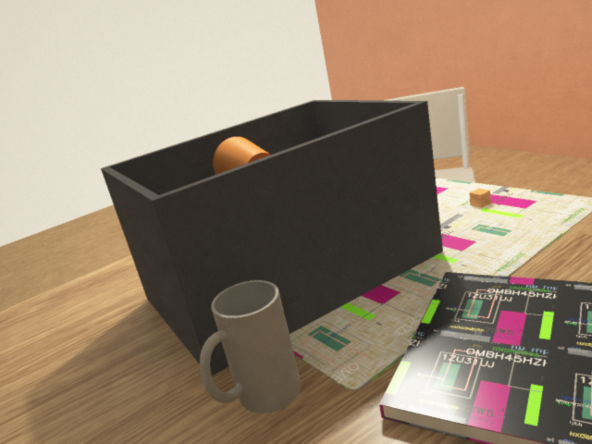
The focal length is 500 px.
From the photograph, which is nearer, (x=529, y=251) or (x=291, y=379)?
(x=291, y=379)

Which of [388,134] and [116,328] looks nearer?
[388,134]

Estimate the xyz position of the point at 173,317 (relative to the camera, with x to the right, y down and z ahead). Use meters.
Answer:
(-0.158, 0.123, 0.631)

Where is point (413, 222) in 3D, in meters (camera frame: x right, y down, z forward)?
(0.161, 0.001, 0.689)

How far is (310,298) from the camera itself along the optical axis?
0.62m

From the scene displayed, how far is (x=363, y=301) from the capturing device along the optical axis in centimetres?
65.3

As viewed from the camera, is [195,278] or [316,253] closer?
[195,278]

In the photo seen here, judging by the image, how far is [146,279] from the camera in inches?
27.92

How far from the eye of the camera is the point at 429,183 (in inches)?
27.12

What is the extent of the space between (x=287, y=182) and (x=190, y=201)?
11.8cm

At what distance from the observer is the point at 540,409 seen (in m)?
0.42

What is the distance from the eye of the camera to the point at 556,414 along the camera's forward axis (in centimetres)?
41.2

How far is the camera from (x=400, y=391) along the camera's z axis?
46.7cm

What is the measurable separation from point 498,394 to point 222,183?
32.8 cm

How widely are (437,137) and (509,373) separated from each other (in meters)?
2.13

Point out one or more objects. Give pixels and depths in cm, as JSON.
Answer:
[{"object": "mug", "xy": [252, 348], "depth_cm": 47.1}, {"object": "book", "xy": [504, 362], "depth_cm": 47.8}, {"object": "block", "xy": [480, 197], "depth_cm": 84.1}]

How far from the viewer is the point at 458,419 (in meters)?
0.42

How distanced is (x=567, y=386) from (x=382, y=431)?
16.2 centimetres
